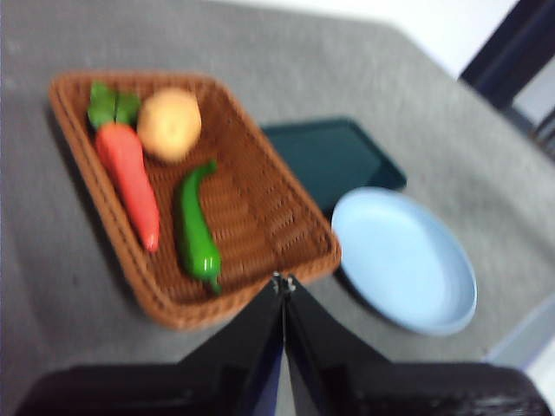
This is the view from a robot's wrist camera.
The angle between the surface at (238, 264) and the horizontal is 3 degrees.
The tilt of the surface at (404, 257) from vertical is 90 degrees.
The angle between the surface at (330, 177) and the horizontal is 2 degrees.
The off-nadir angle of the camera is 46 degrees.
